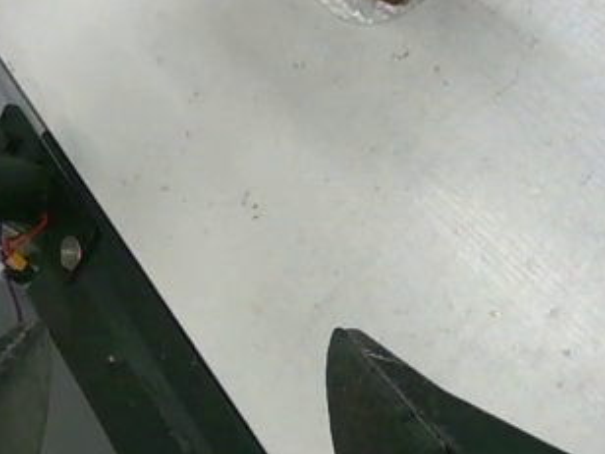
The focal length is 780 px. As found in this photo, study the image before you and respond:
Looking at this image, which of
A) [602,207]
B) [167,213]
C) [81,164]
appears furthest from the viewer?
[81,164]

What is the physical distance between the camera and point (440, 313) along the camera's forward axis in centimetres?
46.6

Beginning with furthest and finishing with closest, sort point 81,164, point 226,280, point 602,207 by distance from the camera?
point 81,164 > point 226,280 > point 602,207

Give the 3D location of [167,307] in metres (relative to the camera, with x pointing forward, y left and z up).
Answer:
(0.611, 0.108, -0.064)

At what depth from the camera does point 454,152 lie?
18.23 inches

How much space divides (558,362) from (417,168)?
0.136 metres

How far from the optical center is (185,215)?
601 millimetres

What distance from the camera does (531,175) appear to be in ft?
1.428

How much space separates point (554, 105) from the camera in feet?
1.405

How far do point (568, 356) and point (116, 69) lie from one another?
432 millimetres

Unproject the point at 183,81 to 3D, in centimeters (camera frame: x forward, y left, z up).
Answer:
(60.6, 9.4, 11.4)

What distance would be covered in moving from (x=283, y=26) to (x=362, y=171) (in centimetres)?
12.3

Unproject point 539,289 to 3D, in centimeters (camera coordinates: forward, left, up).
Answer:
(43.1, -12.5, -3.4)

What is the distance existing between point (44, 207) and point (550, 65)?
466mm

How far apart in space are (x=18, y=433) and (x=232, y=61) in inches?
18.88

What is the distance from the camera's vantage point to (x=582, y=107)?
16.52 inches

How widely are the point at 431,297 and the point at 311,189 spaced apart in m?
0.112

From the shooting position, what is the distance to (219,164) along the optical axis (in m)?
0.579

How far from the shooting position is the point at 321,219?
0.521m

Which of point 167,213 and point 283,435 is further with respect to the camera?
point 167,213

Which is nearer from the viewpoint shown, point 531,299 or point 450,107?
point 531,299

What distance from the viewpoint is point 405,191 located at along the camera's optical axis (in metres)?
0.482

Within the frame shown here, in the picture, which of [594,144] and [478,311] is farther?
[478,311]
